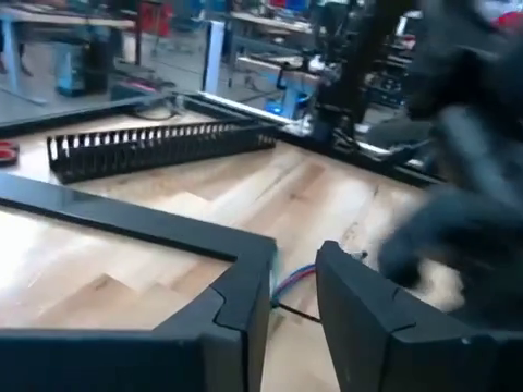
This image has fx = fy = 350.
1. Would pushing the flat black strip toward the gripper mean moving it rightward in the camera's view?
yes
2. If the photo were mistakenly rotated 180 degrees and then flipped left-to-right, which side of centre would the flat black strip be on, left or right?
left
